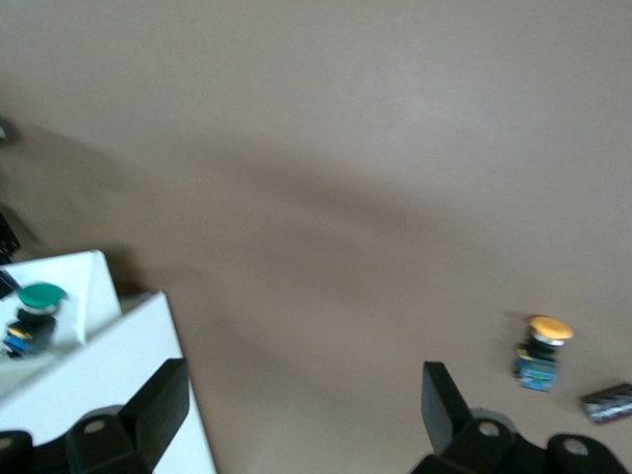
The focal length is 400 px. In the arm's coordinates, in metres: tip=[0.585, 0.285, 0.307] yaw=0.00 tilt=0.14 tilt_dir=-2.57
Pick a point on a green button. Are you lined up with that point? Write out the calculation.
Green button: pixel (40, 296)
Where the gripper would land: (354, 226)
Error right in the image ≈ -0.337 m
Error up in the image ≈ -0.064 m
Image right, in the arm's axes = (cos(yaw), sin(yaw)) = (cos(0.00), sin(0.00)) = (1.000, 0.000)
Image up, in the arm's axes = (-sin(yaw), cos(yaw)) = (0.000, 1.000)
Move = error right × image right + error up × image up = -0.337 × (1.000, 0.000) + (-0.064) × (0.000, 1.000) = (-0.337, -0.064) m
Target = tip + move = (0.585, 0.285) + (-0.337, -0.064) = (0.248, 0.221) m
Length of the move = √((-0.337)² + (-0.064)²) = 0.343 m
Lined up (within 0.02 m)? 0.343 ≥ 0.02, so no
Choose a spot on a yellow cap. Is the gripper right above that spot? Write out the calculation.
Yellow cap: pixel (552, 328)
Where the gripper would land: (354, 226)
Error right in the image ≈ 0.220 m
Error up in the image ≈ -0.109 m
Image right, in the arm's axes = (cos(yaw), sin(yaw)) = (cos(0.00), sin(0.00)) = (1.000, 0.000)
Image up, in the arm's axes = (-sin(yaw), cos(yaw)) = (0.000, 1.000)
Move = error right × image right + error up × image up = 0.220 × (1.000, 0.000) + (-0.109) × (0.000, 1.000) = (0.220, -0.109) m
Target = tip + move = (0.585, 0.285) + (0.220, -0.109) = (0.805, 0.176) m
Length of the move = √(0.220² + (-0.109)²) = 0.246 m
Lined up (within 0.02 m)? 0.246 ≥ 0.02, so no
